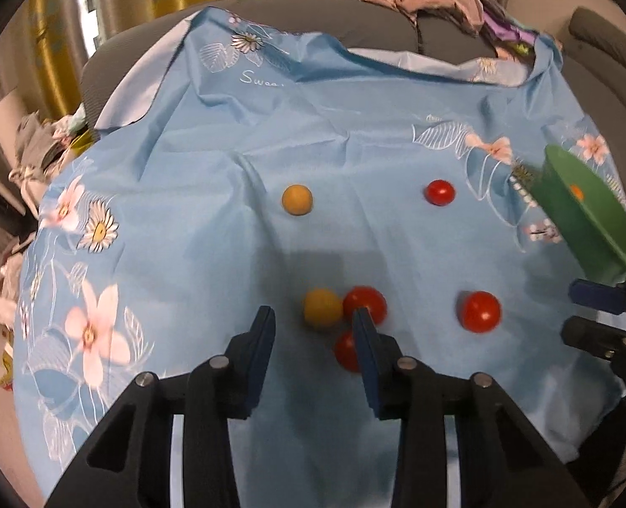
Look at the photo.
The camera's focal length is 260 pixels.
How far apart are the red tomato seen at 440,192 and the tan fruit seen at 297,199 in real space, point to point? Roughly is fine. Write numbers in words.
Thirteen centimetres

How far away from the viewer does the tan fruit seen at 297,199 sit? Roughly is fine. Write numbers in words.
Twenty centimetres

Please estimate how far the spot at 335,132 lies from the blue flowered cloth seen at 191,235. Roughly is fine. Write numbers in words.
Seventeen centimetres

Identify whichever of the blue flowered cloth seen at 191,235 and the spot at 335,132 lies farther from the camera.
The spot at 335,132

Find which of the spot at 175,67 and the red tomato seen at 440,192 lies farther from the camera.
The spot at 175,67

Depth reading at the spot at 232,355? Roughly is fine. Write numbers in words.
Eight centimetres

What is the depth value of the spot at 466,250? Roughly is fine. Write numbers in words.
Twenty centimetres

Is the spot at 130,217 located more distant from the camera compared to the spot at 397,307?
Yep

